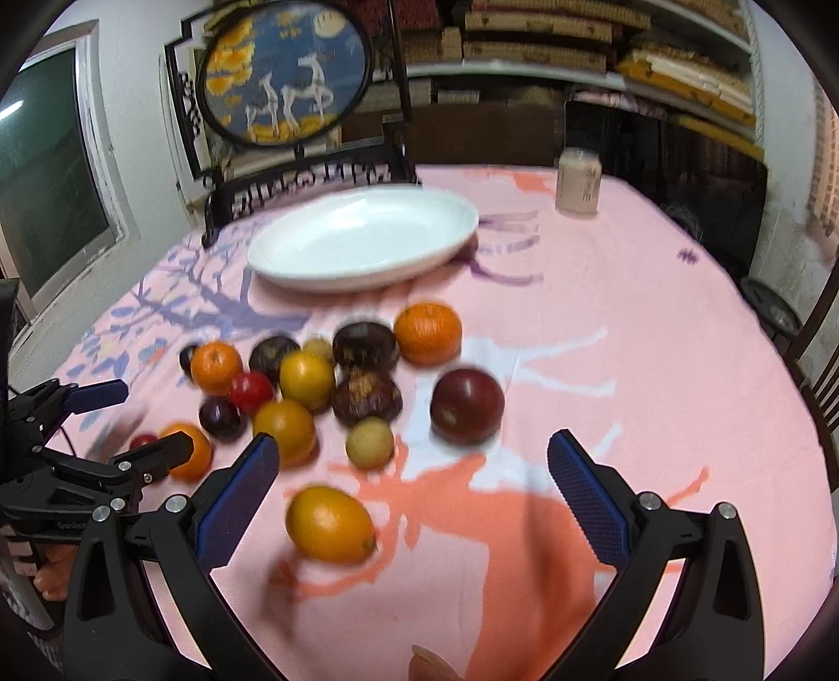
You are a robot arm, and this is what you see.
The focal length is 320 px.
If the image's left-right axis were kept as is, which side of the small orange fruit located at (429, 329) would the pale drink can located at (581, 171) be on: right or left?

right

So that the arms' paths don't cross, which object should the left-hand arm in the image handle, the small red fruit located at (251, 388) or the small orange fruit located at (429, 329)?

the small red fruit

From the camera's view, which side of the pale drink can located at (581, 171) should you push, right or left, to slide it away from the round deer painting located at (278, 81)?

left

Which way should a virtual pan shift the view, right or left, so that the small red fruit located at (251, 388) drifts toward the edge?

right

